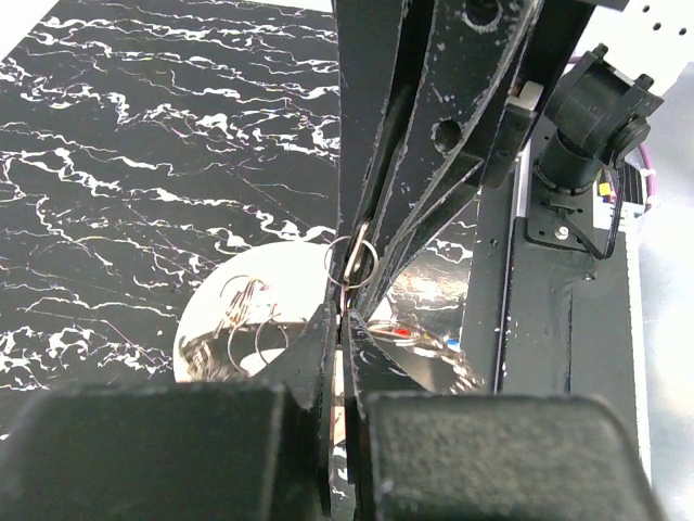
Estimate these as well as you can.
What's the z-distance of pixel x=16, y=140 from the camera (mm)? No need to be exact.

538

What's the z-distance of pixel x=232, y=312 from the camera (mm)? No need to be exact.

418

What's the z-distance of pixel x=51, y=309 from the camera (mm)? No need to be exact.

430

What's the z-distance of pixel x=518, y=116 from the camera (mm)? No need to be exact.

136

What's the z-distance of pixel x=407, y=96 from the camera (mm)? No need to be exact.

122

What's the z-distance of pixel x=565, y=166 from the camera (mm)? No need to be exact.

450

